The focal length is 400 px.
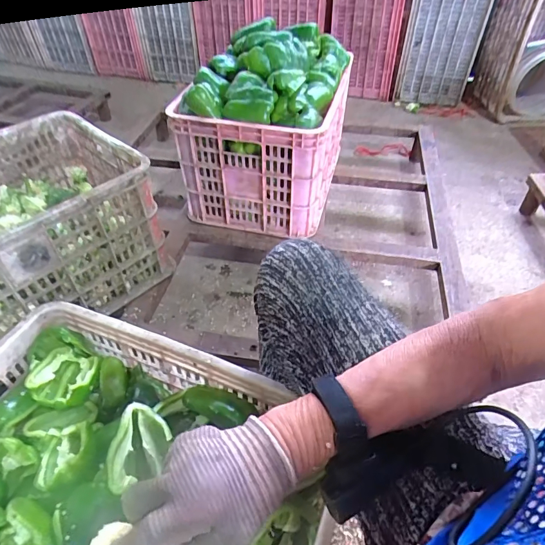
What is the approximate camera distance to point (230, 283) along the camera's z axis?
40.77 inches

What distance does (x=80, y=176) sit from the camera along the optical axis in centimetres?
93.7

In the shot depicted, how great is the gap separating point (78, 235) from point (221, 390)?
1.212 ft

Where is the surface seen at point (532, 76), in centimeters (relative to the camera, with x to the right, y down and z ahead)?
(112.2, -84.4, 173.1)

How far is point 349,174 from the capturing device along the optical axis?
1199 mm

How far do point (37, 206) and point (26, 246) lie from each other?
19.1 centimetres

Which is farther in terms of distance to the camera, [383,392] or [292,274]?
[292,274]

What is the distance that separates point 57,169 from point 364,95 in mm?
1463

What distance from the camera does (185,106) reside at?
0.821 meters

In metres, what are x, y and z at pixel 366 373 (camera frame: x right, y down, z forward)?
(0.080, 0.087, 0.344)

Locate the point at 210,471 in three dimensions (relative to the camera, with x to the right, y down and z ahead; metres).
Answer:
(-0.042, 0.136, 0.274)

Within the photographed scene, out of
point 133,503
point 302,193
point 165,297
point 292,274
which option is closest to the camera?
point 133,503

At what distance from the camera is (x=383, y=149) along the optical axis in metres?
1.470

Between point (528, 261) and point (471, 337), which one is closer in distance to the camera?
point (471, 337)

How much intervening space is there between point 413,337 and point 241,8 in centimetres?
153.2

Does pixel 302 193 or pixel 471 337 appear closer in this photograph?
pixel 471 337

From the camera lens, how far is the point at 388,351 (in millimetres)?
360

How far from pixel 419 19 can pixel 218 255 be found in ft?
4.837

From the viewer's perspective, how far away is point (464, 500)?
0.322 m

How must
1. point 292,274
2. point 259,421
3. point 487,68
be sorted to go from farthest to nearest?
1. point 487,68
2. point 292,274
3. point 259,421

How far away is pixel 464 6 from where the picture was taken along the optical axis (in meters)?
1.670

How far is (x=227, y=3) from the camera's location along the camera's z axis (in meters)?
1.490

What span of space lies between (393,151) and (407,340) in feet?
4.118
